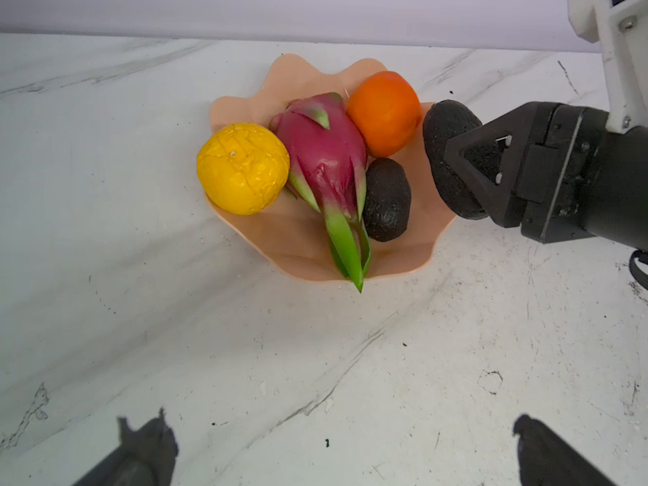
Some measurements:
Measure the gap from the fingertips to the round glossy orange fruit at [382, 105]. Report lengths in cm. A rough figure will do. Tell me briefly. 29 cm, roughly.
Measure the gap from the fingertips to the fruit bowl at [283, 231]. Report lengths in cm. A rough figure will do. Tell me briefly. 25 cm, roughly.
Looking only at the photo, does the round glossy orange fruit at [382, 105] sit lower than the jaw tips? No.
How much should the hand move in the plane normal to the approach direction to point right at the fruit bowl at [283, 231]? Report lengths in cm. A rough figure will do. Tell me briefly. Go 6 cm left and 5 cm down.
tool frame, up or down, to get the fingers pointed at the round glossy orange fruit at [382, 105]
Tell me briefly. You'd move up.
